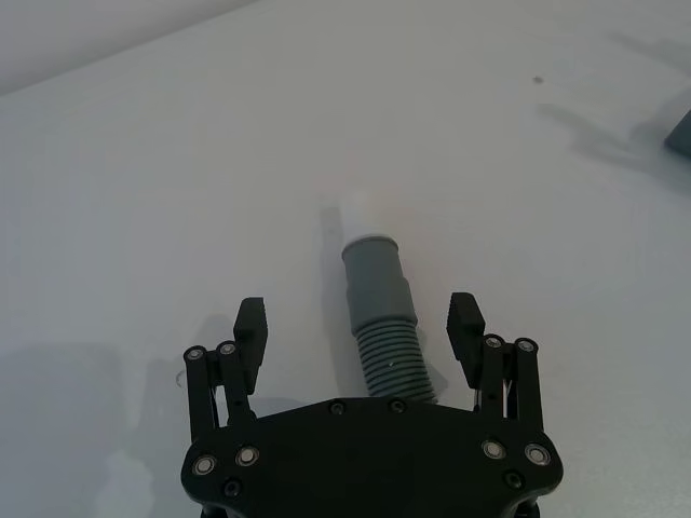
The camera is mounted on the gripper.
### Not the pixel distance, the real one: how far is the table seen at [162, 216] from pixel [143, 324] (cm)?
About 5.8 cm.

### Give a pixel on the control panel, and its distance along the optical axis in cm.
Not in the image.

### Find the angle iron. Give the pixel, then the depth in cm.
Not in the image.

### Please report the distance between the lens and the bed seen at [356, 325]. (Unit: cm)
Can't see any bed.

